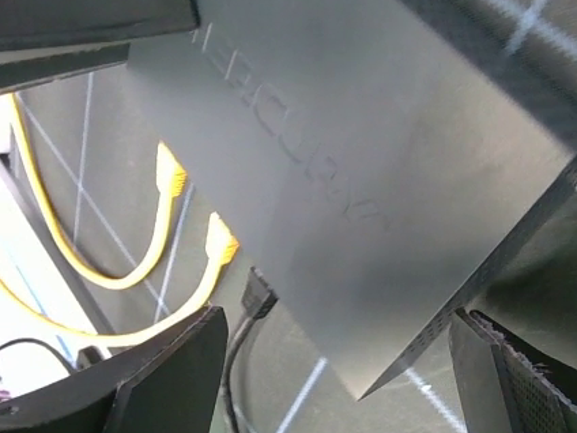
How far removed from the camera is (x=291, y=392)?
0.227 meters

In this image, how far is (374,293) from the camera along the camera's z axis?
14.4 centimetres

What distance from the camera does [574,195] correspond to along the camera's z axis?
122 mm

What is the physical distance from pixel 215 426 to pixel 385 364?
170 millimetres

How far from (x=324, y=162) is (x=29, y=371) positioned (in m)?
0.506

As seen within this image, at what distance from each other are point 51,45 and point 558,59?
0.439ft

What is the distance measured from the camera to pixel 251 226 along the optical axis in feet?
0.591

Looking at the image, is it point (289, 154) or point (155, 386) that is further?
point (289, 154)

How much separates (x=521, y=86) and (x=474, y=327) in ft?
0.188

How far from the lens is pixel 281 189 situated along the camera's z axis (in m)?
0.165

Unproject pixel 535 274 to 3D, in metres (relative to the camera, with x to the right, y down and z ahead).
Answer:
(0.065, 0.015, 0.133)

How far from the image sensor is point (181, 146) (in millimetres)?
201

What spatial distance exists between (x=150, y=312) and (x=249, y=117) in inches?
7.26

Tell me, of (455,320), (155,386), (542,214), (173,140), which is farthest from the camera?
(173,140)

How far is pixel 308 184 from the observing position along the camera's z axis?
0.155 metres

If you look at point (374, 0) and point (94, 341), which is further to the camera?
point (94, 341)

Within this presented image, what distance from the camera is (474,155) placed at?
0.374ft

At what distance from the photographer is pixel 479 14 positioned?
0.133 m

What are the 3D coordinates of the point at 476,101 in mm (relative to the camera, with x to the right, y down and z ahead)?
(40, -24, 111)

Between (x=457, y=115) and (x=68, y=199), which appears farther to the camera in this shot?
(x=68, y=199)

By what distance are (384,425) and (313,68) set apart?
12.6 centimetres

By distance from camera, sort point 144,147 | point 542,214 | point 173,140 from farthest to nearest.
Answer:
point 144,147 > point 173,140 > point 542,214

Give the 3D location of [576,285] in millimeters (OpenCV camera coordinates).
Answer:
(72, 17, 125)
